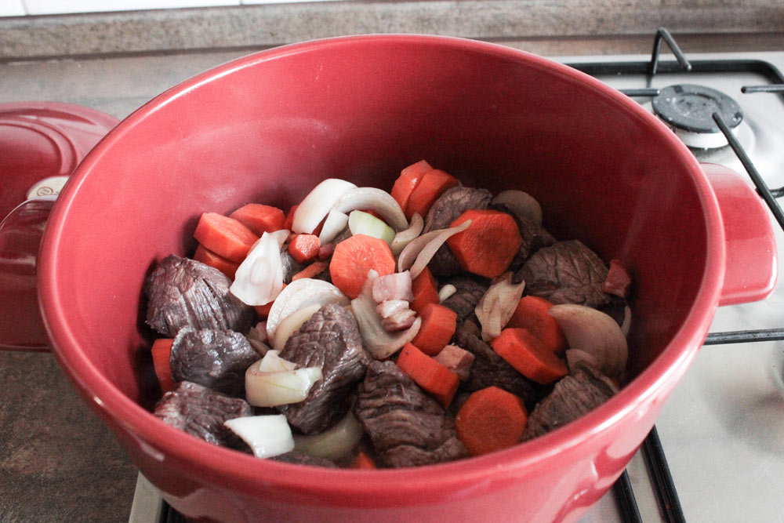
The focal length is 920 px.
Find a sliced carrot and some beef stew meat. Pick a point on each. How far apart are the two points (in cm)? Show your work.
Sliced carrot: at (528, 355), depth ≈ 40.3 cm
Beef stew meat: at (333, 360), depth ≈ 40.1 cm
Difference across the image ≈ 8.5 cm
Depth difference = 40.3 - 40.1 = 0.2 cm
Distance = √(difference across the image² + depth difference²) = √(8.5² + 0.2²) = 8.5 cm
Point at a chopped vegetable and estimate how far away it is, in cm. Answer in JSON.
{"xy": [593, 335], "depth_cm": 40.8}
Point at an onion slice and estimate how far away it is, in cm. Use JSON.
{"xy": [375, 325], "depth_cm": 43.3}
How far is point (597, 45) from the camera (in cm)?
67.6
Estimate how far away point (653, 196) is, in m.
0.40
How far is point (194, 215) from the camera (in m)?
0.46
